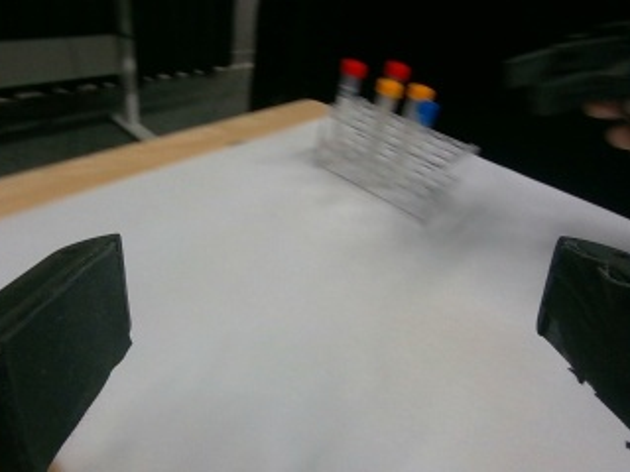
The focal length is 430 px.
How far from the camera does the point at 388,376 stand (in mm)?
296

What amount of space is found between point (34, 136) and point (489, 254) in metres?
1.830

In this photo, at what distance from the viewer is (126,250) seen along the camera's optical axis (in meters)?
0.347

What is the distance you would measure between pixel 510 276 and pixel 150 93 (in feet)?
7.330

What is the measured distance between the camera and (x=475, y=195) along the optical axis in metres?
0.536

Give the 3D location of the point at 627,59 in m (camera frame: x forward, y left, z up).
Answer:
(0.343, -0.242, 0.137)

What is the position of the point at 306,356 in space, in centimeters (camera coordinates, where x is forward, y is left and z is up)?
(29.6, 0.7, -8.4)

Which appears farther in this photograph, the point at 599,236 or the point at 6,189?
the point at 599,236

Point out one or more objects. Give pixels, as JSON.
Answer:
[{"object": "clear rack", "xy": [392, 150]}]

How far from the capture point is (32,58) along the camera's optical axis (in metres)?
1.454

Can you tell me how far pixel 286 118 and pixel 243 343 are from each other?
46.5 centimetres

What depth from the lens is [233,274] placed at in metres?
0.349

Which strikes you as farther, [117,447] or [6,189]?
[6,189]

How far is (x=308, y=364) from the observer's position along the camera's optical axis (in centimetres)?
29.1

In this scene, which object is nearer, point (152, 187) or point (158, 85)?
point (152, 187)

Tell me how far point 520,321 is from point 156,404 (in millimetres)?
292

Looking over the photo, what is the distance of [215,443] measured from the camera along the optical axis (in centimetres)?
23.6

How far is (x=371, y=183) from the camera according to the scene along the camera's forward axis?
497 millimetres
